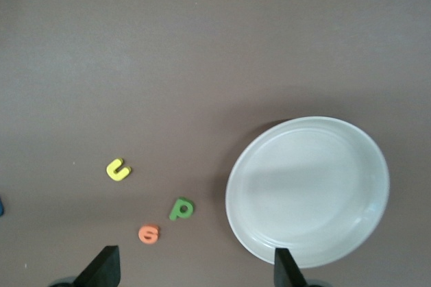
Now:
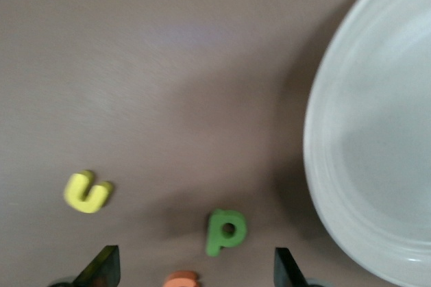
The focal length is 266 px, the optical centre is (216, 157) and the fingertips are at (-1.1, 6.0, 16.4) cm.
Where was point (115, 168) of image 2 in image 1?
[136, 161]
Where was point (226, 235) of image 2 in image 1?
[182, 211]
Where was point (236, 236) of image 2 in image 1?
[187, 213]
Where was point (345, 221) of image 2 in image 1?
[237, 219]
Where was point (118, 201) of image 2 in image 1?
[132, 178]
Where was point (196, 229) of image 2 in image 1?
[167, 204]
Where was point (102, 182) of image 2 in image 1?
[127, 166]
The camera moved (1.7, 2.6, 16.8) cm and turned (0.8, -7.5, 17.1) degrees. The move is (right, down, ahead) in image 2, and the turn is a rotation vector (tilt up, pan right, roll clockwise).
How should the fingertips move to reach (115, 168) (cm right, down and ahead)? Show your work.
Match in image 1: (136, 161)
Lens distortion: small
Without the rotation = (136, 161) rotated by (-0.8, 7.5, -17.1) degrees = (177, 182)
Disparity in x = 177 - 115 = 62 px
Pixels from centre = 177 - 216 = -39 px
Depth = (focal length × move right - pixels from centre × move ahead) / disparity = (266 × 1.7 - (-39) × 16.8) / 62 = (452.2 - (-655.2)) / 62 = 1107.4 / 62 = 17.9 cm
Right of the camera = (x - centre x) × depth / focal length = (115 - 216) × 17.9 / 266 = -6.8 cm
Down from the camera = (y - centre y) × depth / focal length = (168 - 157) × 17.9 / 266 = 0.7 cm
From the fingertips = (right, down, depth) - fingertips = (-6.8, 0.7, 17.9) - (-1.1, 6.0, 16.4) = (-5.7, -5.3, 1.5) cm
Between the fingers? no
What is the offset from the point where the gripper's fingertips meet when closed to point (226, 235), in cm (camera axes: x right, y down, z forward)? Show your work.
Match in image 1: (182, 211)
Lens distortion: small
Without the rotation = (182, 211) rotated by (-0.8, 7.5, -17.1) degrees = (234, 217)
Disparity in y = 217 - 235 = -18 px
Pixels from centre = 217 - 157 = 60 px
Depth = (focal length × move down - pixels from centre × move ahead) / disparity = (266 × 2.6 - 60 × 16.8) / (-18) = (691.6 - 1008) / (-18) = -316.4 / (-18) = 17.6 cm
Right of the camera = (x - centre x) × depth / focal length = (226 - 216) × 17.6 / 266 = 0.7 cm
Down from the camera = (y - centre y) × depth / focal length = (235 - 157) × 17.6 / 266 = 5.2 cm
From the fingertips = (right, down, depth) - fingertips = (0.7, 5.2, 17.6) - (-1.1, 6.0, 16.4) = (1.8, -0.8, 1.2) cm
Between the fingers? maybe
